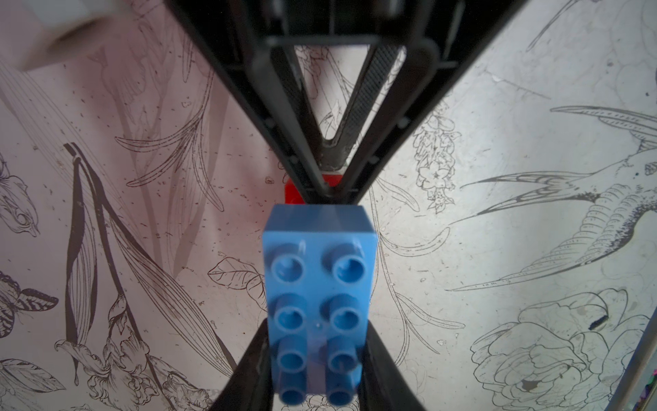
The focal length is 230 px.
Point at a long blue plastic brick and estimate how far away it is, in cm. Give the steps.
Location: (318, 240)
Edges: (267, 304), (369, 305)
Span in pixels = √((369 − 267)² + (305 − 304)²) = 102 px
Actual span ≈ 2.9 cm
Depth = focal length × actual span / span in pixels = 230 × 2.9 / 102 = 6.5 cm
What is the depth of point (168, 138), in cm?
15.5
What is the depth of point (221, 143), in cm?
15.3
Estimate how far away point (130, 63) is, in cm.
14.1
